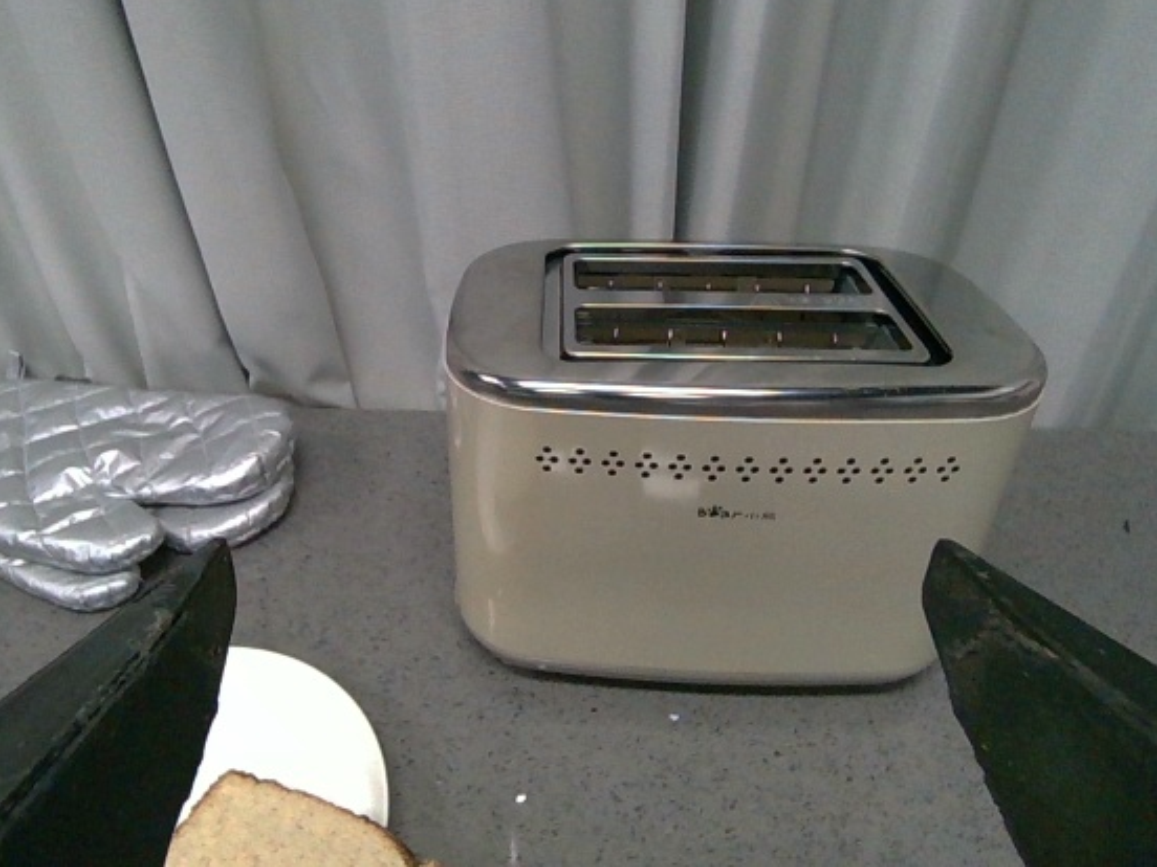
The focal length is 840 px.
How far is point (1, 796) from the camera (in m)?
0.061
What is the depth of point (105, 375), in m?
0.642
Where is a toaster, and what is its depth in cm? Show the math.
Location: (747, 595)
Edges: (449, 458), (1010, 471)
Span in pixels = √((1010 - 449)² + (471 - 458)²) = 561 px
Actual span ≈ 22.9 cm
Distance = focal length · actual span / span in pixels = 840 · 22.9 / 561 = 34.3 cm
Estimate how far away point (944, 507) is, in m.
0.335
